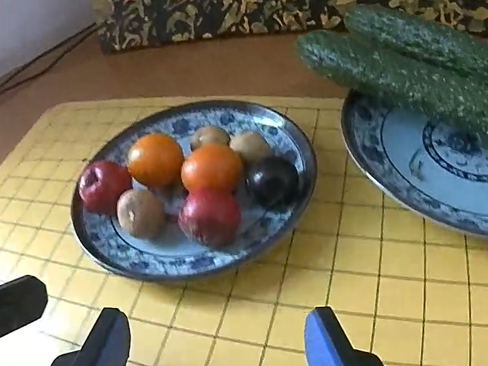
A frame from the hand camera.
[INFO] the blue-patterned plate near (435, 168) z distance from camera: 21.8 cm
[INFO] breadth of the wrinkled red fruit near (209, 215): 2.9 cm
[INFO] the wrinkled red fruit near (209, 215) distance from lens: 19.6 cm
